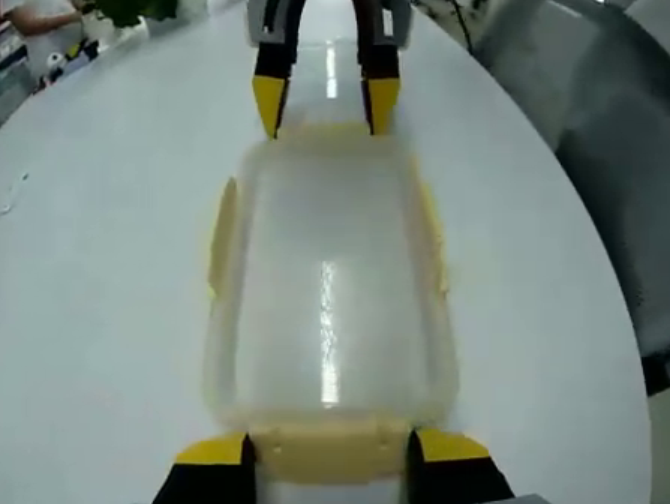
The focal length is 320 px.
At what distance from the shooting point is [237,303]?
6.00 inches

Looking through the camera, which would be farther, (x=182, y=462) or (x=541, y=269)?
(x=541, y=269)

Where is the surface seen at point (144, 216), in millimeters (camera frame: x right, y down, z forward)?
(-132, -28, 193)

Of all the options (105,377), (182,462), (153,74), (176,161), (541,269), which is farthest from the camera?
(153,74)

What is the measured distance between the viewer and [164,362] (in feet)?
0.45

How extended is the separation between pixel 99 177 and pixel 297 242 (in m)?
0.21

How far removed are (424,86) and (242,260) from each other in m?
0.25

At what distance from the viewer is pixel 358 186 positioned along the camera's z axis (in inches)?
7.69

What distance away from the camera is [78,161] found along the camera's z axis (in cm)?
24.9

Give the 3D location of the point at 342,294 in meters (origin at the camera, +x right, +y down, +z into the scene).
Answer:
(0.004, 0.020, 0.151)

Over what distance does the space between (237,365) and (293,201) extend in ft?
0.33

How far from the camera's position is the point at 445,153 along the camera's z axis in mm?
219

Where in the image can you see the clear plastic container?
(329, 285)

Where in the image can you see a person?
(36, 0)

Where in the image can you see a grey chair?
(651, 150)

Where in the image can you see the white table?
(36, 300)

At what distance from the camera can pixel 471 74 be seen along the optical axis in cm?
31.2

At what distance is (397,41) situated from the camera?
163mm

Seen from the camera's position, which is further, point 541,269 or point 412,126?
point 412,126

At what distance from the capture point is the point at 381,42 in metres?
0.16

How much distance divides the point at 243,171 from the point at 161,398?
151mm
